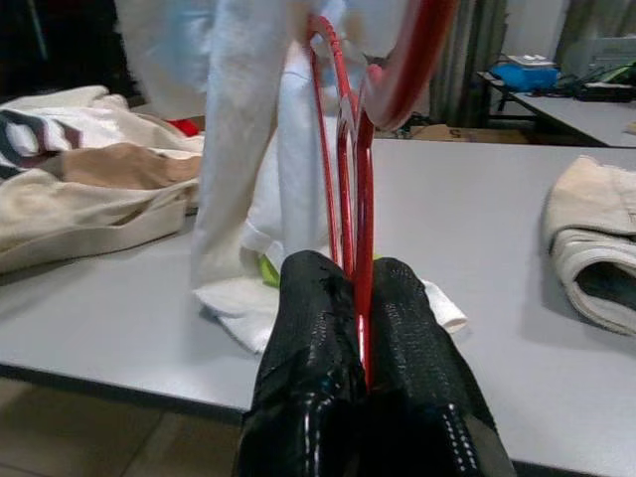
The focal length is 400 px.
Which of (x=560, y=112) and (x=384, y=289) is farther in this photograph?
(x=560, y=112)

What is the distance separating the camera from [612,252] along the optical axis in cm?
28.6

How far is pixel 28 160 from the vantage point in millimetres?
443

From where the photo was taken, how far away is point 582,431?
0.226m

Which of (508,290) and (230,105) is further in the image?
(508,290)

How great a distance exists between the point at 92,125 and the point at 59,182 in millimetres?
183

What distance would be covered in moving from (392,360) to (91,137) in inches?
23.92

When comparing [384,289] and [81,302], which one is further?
[81,302]

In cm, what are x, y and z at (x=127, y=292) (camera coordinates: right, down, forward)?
(-16.5, 4.7, 34.0)

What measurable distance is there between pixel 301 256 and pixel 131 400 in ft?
0.733

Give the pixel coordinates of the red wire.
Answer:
[357,199]

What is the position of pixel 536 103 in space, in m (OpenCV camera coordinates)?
(0.655, -0.406, 1.204)

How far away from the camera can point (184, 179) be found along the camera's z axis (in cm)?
48.8

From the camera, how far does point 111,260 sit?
387 mm

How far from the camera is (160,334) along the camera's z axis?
0.956 feet

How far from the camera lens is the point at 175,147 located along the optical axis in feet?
2.337

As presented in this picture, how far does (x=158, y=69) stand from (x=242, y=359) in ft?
0.646

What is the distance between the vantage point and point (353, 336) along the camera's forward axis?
64mm
